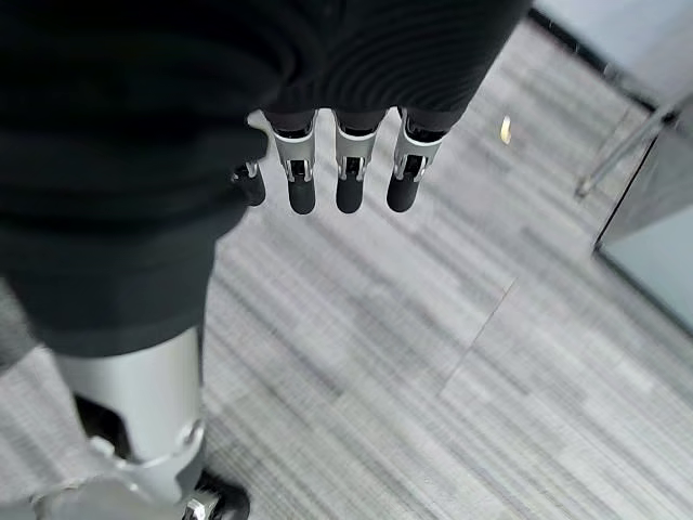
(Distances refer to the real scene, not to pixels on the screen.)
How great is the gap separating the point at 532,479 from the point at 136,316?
0.681m

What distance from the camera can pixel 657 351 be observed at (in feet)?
2.144

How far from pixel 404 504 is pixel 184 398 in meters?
0.552

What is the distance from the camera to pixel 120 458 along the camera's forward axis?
7.2 centimetres

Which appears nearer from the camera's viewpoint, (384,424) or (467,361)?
(384,424)

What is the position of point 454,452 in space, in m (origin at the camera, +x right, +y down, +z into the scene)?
(0.198, 0.279, 0.541)

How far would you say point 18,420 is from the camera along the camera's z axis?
1.582 ft

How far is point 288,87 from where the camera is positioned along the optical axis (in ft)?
0.252

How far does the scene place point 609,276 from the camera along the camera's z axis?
696mm

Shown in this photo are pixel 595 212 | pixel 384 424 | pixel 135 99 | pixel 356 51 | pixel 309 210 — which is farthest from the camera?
pixel 595 212

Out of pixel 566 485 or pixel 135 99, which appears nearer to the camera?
pixel 135 99

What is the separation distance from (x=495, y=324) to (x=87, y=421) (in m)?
0.662

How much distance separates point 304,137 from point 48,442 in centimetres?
58.8

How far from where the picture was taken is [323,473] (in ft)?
1.661

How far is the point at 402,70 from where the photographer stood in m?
0.079

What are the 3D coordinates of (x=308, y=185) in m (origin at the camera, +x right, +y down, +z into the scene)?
(-0.012, -0.048, 0.182)

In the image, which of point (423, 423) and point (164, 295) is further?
point (423, 423)

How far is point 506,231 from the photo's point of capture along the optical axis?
0.699 meters

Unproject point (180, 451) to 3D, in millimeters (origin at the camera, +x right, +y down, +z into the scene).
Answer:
(-35, 41, 81)

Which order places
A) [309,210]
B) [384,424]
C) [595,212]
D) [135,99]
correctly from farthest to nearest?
1. [595,212]
2. [384,424]
3. [309,210]
4. [135,99]

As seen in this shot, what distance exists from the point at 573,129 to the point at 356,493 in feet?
3.050

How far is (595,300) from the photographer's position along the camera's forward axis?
0.672 m

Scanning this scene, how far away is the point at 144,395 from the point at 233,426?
502mm
